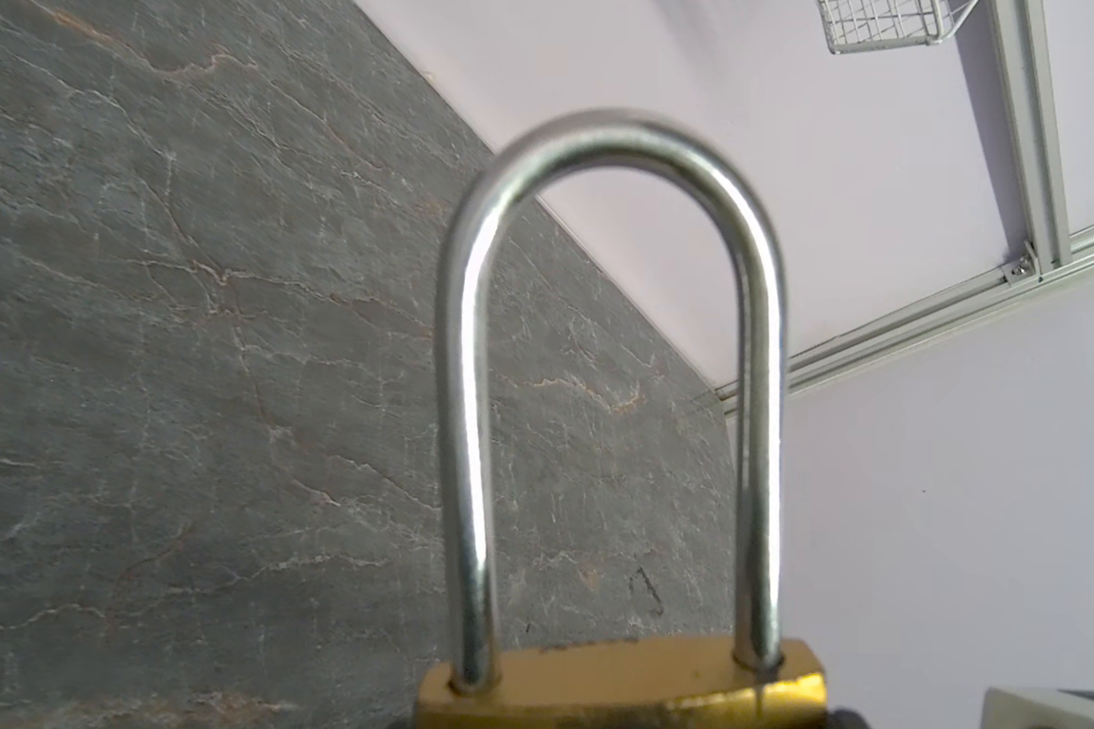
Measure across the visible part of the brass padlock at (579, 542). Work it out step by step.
Real span ≈ 4.4 cm
Endpoints: (446, 542), (778, 542)
Span in the image = 778 - 446 = 332 px
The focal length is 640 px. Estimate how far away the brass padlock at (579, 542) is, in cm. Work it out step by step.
Depth = focal length · real span / span in the image = 640 · 4.4 / 332 = 8.5 cm
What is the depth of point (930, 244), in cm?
69.2
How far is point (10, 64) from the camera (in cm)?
23.4
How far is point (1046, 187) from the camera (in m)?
0.601
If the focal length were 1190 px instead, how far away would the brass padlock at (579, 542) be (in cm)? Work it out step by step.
Depth = focal length · real span / span in the image = 1190 · 4.4 / 332 = 15.8 cm
